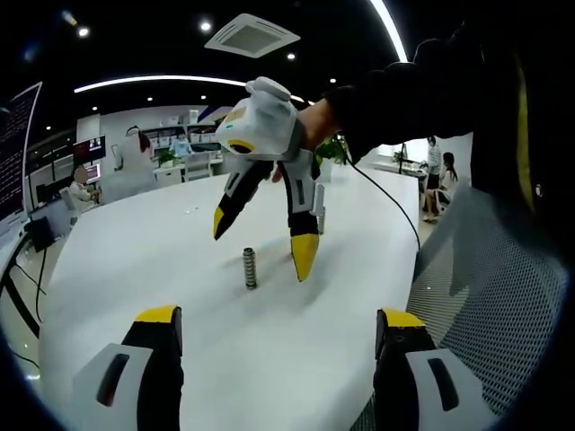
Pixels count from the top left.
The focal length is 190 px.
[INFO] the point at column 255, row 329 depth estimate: 7.2 inches.
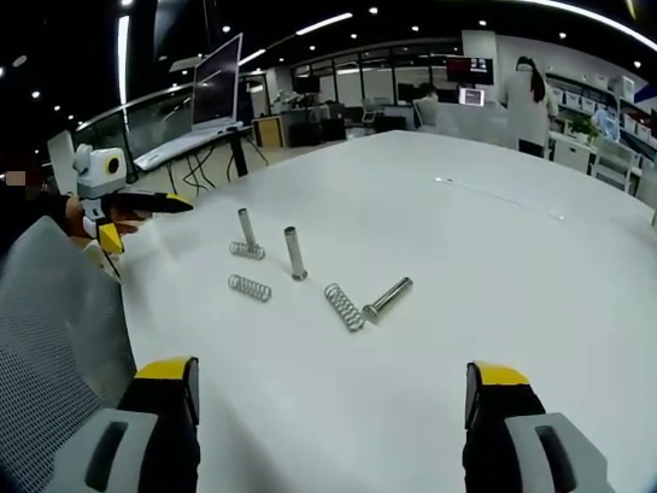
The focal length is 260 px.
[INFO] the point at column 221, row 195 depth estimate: 22.0 inches.
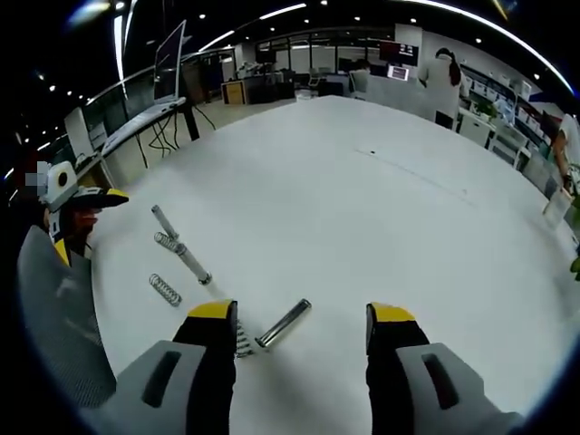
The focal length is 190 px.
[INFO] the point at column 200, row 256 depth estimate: 8.4 inches.
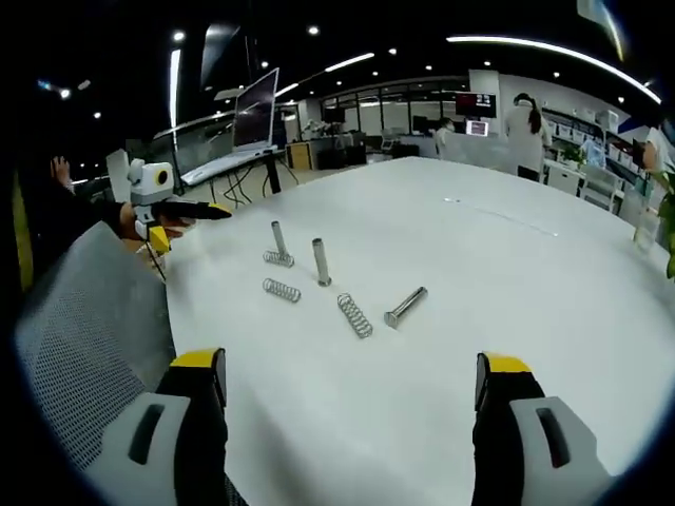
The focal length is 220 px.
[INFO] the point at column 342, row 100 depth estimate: 198.6 inches.
